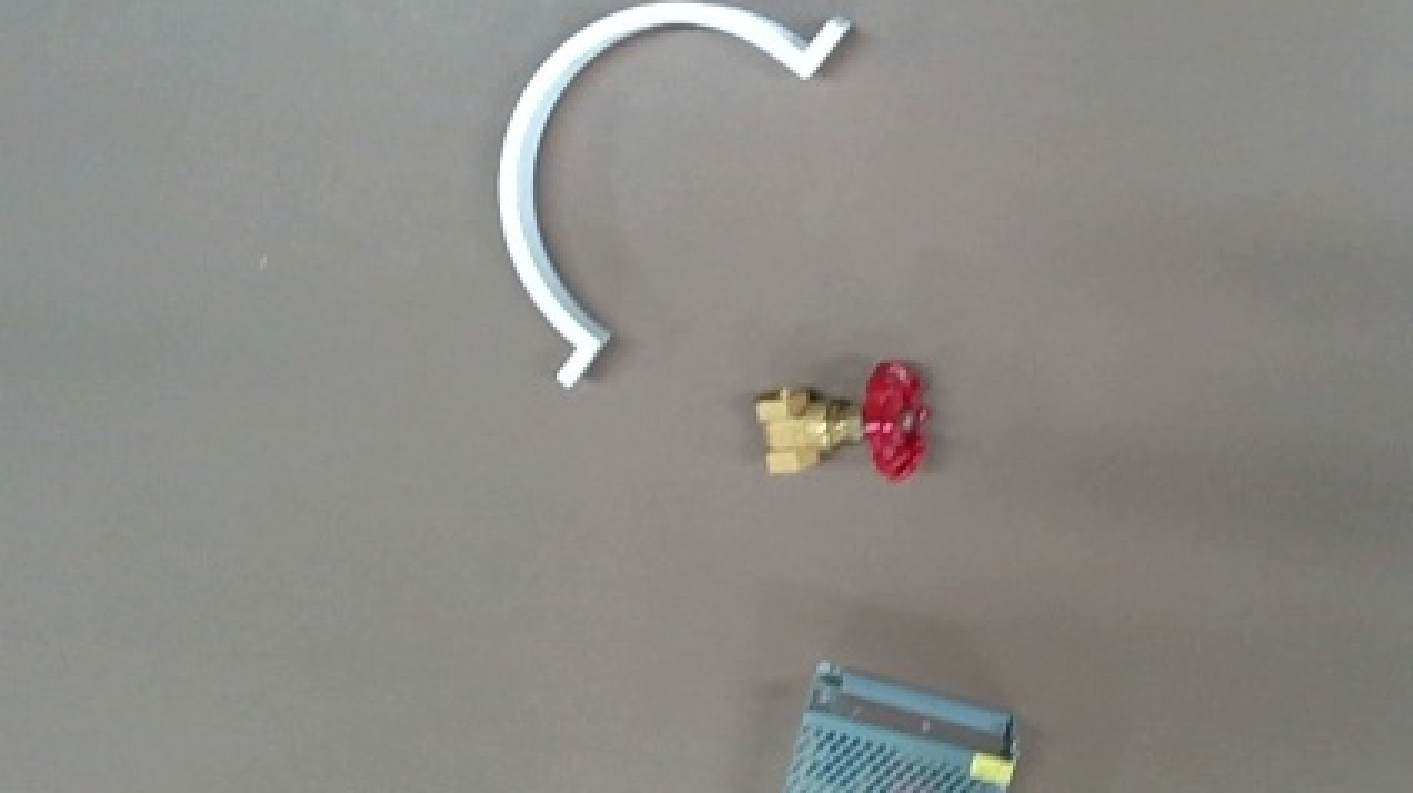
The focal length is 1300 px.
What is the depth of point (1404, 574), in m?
0.600
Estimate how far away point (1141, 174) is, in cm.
56.3
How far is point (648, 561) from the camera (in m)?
0.620
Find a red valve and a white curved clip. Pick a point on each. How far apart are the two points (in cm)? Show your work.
Red valve: at (898, 414), depth ≈ 55.3 cm
White curved clip: at (661, 14), depth ≈ 54.4 cm
Gap across the image ≈ 19.6 cm
Depth gap = 55.3 − 54.4 = 0.9 cm
Distance = √(gap across the image² + depth gap²) = √(19.6² + 0.9²) = 19.6 cm
